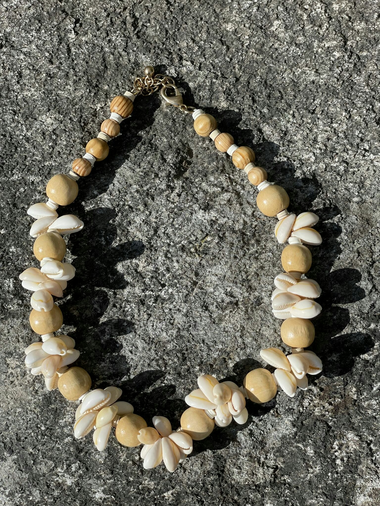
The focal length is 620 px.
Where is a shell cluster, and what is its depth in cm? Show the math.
Location: (219, 401)
Edges: (196, 388), (248, 417)
Size in the image = sqrt((248 - 196)^2 + (417 - 388)^2) = 60 px
Physical size: about 3.3 cm
Depth = focal length * physical size / size in the image = 620 * 3.3 / 60 = 34.1 cm
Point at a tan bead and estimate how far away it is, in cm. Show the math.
Location: (196, 423)
Edges: (182, 413), (210, 433)
Size in the image = sqrt((210 - 182)^2 + (433 - 413)^2) = 34 px
Physical size: about 2.0 cm
Depth = focal length * physical size / size in the image = 620 * 2.0 / 34 = 36.5 cm
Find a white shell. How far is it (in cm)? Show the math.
Location: (67, 224)
Edges: (48, 226), (83, 223)
Size in the image = sqrt((83 - 48)^2 + (226 - 223)^2) = 35 px
Physical size: about 2.1 cm
Depth = focal length * physical size / size in the image = 620 * 2.1 / 35 = 37.2 cm
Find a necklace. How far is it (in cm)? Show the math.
Location: (207, 391)
Edges: (150, 66), (180, 461)
Size in the image = sqrt((180 - 150)^2 + (461 - 66)^2) = 396 px
Physical size: about 23.3 cm
Depth = focal length * physical size / size in the image = 620 * 23.3 / 396 = 36.5 cm
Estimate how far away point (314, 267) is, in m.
0.381
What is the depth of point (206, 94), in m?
0.401
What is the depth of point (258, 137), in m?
0.396
